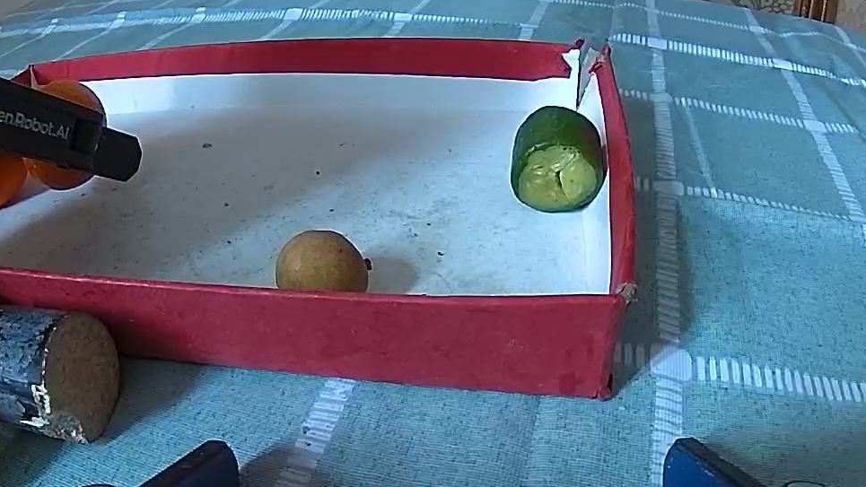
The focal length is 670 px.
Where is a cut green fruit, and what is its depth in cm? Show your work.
Location: (555, 175)
Endpoints: (558, 106), (558, 211)
Size in pixels = 211 - 106 = 105 px
Real size ≈ 3.9 cm
Distance = focal length · real size / size in pixels = 670 · 3.9 / 105 = 24.9 cm
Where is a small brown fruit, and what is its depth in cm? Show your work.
Location: (316, 260)
Endpoints: (276, 259), (364, 261)
Size in pixels = √((364 - 276)² + (261 - 259)²) = 88 px
Real size ≈ 2.5 cm
Distance = focal length · real size / size in pixels = 670 · 2.5 / 88 = 19.0 cm
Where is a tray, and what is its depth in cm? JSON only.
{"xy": [380, 143], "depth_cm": 28.8}
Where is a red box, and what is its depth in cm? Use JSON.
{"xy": [546, 344], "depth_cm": 16.1}
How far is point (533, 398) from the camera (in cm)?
17.6
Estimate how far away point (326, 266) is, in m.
0.182
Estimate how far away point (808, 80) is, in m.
0.384
